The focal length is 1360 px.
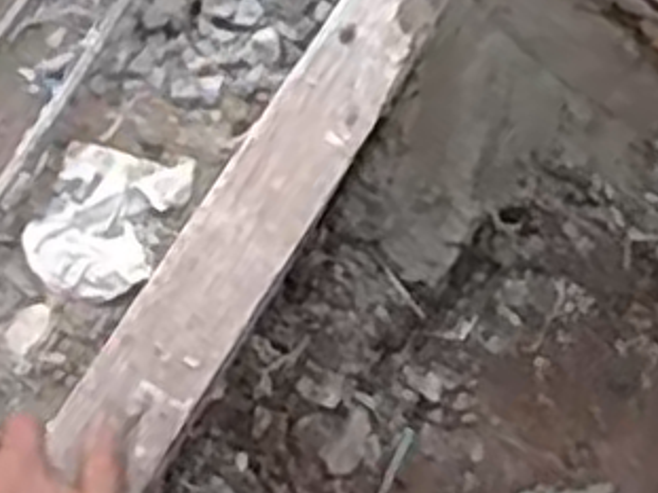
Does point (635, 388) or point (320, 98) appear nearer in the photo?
point (320, 98)

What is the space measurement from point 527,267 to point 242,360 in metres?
0.25

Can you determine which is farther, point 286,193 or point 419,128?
point 419,128

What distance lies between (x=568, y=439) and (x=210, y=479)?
0.27 metres

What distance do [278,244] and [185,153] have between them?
0.18 m

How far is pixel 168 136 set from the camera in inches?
37.90

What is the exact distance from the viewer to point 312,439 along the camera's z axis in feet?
2.94

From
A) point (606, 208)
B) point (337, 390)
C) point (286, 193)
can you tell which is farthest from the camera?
point (606, 208)

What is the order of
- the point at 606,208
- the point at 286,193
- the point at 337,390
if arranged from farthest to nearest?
1. the point at 606,208
2. the point at 337,390
3. the point at 286,193

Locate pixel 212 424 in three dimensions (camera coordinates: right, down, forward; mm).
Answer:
(-75, 113, 873)

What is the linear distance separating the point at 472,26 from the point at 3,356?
0.38 m

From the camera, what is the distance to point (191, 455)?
2.844 ft

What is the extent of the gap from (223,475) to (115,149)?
0.24 m

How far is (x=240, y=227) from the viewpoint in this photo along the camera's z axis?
79.8cm

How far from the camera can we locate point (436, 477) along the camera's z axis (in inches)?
38.32

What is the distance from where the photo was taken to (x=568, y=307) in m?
1.01

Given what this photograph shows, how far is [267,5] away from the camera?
3.272 feet

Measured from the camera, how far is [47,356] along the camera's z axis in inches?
34.49

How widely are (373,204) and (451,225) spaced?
6.7 centimetres

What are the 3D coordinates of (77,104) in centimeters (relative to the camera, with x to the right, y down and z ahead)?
(-17.9, -10.1, 95.9)

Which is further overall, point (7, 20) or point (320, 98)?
point (7, 20)

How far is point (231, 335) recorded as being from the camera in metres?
0.77

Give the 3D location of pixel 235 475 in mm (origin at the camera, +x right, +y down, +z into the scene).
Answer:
(-60, 147, 882)
